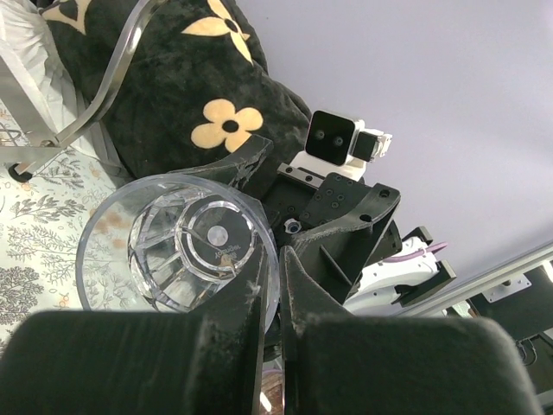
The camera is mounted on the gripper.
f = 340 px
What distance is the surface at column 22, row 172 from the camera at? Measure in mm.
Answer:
395 mm
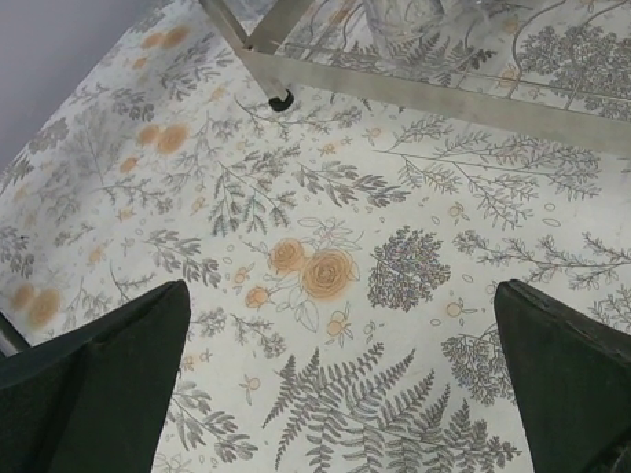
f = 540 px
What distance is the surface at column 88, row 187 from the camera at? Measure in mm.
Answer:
580 mm
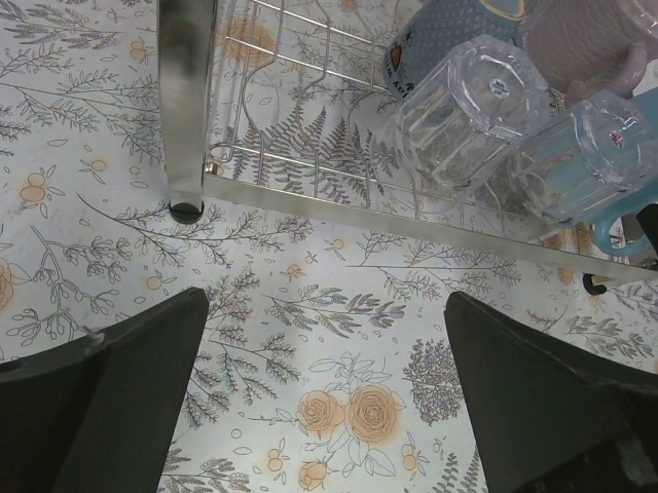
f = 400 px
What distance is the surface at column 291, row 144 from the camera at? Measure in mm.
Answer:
322 mm
